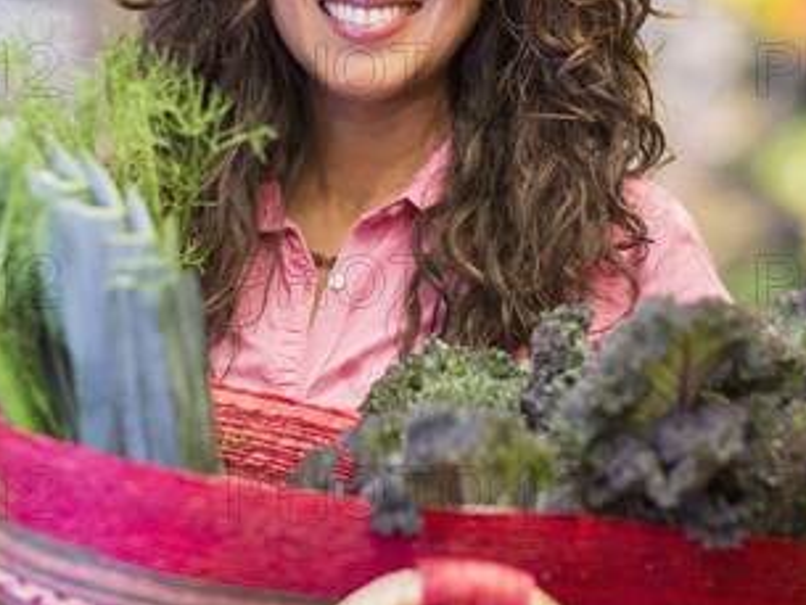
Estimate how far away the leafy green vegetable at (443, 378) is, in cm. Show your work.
Edge pixels: (372, 385), (528, 374)
Real span ≈ 12.9 cm
Span in the image = √((528 − 372)² + (385 − 374)²) = 156 px
Focal length ≈ 2260 px
Depth = focal length × real span ÷ span in the image = 2260 × 12.9 ÷ 156 = 186.9 cm
